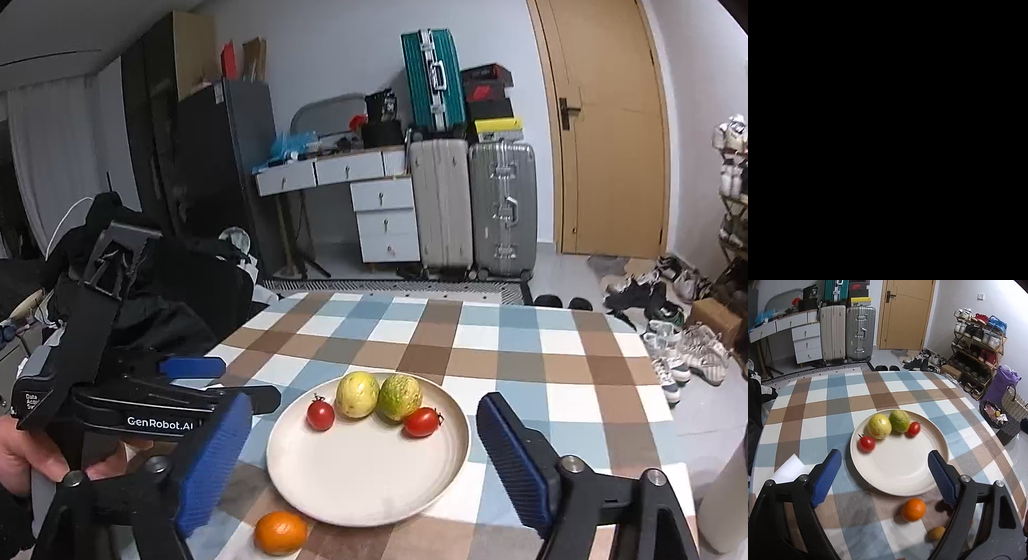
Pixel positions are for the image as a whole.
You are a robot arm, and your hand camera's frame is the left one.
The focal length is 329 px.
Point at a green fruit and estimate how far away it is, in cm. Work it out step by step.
Location: (400, 397)
Edges: (394, 424), (406, 374)
Apparent size = √((406 - 394)² + (424 - 374)²) = 51 px
Physical size ≈ 5.3 cm
Distance = focal length × physical size / apparent size = 329 × 5.3 / 51 = 34.2 cm
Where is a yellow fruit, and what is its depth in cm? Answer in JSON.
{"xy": [357, 394], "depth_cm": 33.1}
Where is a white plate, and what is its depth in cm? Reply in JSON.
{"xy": [348, 487], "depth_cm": 27.2}
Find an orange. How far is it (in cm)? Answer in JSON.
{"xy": [280, 532], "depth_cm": 20.1}
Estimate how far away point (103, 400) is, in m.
0.115
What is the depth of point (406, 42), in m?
1.281
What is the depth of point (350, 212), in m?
2.233
